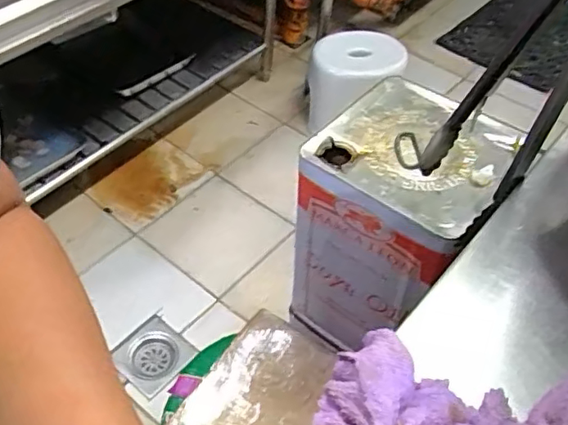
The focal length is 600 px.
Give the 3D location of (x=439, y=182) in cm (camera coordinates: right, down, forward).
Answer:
(19.1, -3.7, 73.5)

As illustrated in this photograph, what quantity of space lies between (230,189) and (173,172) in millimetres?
170

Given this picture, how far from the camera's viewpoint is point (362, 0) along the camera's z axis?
201.2 centimetres

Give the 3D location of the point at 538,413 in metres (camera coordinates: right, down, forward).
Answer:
(0.162, 0.128, 0.379)

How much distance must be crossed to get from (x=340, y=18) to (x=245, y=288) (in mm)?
1179

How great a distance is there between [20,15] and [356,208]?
31.30 inches

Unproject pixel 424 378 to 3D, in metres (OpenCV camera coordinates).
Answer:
(0.095, 0.112, 0.403)

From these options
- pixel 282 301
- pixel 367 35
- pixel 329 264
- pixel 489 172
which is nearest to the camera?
pixel 489 172

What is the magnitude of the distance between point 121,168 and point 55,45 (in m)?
0.463

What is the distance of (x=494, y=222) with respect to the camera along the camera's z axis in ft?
1.699

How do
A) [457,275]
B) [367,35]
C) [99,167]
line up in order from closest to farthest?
[457,275] → [99,167] → [367,35]

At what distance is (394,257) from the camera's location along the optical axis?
2.412 feet

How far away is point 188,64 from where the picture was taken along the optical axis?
175.4 cm

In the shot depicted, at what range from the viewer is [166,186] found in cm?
165.4

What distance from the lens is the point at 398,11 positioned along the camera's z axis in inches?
87.33

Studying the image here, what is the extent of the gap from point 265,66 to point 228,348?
1181 mm

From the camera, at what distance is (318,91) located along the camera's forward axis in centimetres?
175.4

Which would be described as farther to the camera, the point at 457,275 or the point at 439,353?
the point at 457,275

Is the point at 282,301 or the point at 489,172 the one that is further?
the point at 282,301

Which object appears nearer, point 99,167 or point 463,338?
point 463,338

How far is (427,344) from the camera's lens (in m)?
0.424

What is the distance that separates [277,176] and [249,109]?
0.292 meters

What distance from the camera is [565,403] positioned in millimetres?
388
